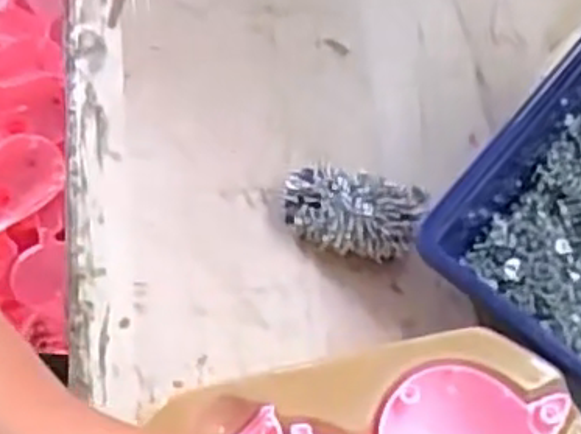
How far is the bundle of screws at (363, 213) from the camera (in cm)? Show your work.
Endpoints: (281, 195), (416, 231)
Real size ≈ 5.9 cm
Apparent size = √((416 - 281)² + (231 - 195)²) = 140 px
Focal length ≈ 910 px
Depth = focal length × real size / apparent size = 910 × 5.9 / 140 = 38.4 cm
